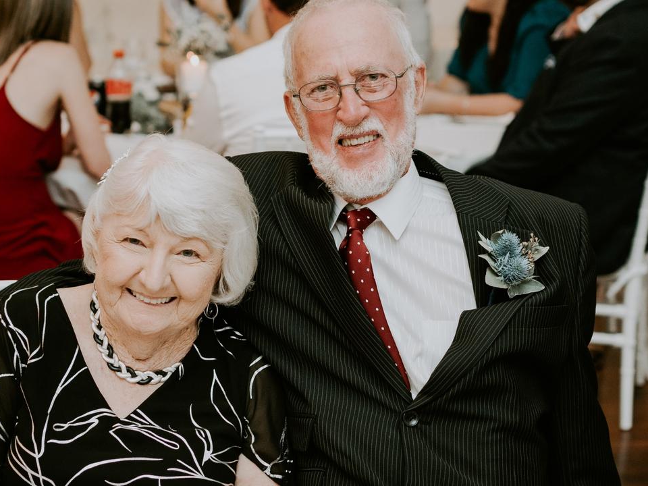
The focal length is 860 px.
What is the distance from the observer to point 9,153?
2771 mm

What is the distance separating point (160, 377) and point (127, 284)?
0.19 meters

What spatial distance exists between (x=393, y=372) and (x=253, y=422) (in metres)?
0.27

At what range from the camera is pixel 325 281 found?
62.6 inches

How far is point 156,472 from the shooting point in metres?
1.48

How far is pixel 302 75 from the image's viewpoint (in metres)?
1.71

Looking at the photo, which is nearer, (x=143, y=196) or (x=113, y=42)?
(x=143, y=196)

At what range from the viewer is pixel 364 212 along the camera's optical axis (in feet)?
5.59

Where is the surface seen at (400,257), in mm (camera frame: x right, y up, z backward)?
(151, -29, -1693)

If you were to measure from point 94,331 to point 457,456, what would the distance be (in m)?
0.69

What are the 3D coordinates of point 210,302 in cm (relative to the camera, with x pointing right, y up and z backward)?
(-21, -11, -161)

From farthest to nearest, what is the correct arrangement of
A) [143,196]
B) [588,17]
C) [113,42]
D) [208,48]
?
1. [113,42]
2. [208,48]
3. [588,17]
4. [143,196]

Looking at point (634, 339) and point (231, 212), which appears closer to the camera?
point (231, 212)

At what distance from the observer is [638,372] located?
11.8 ft

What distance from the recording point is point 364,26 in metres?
1.67

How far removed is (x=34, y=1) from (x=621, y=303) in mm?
2742

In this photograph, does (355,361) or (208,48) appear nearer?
(355,361)

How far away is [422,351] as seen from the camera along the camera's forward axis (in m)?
1.63

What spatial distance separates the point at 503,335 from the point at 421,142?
5.89 ft

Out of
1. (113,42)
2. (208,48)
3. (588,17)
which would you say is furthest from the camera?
(113,42)

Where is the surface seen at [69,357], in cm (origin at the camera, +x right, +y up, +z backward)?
(-46, -21, -152)

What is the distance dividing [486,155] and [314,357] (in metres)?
1.91

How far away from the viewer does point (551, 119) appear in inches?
114
